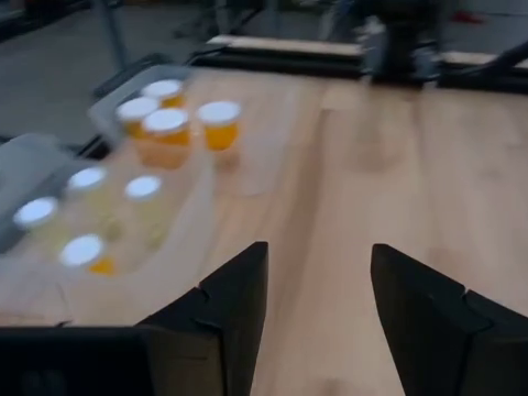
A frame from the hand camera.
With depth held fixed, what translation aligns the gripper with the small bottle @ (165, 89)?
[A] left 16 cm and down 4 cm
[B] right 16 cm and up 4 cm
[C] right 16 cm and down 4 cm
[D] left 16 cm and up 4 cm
[D] left 16 cm and up 4 cm
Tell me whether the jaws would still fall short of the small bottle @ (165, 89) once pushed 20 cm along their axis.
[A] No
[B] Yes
[B] Yes
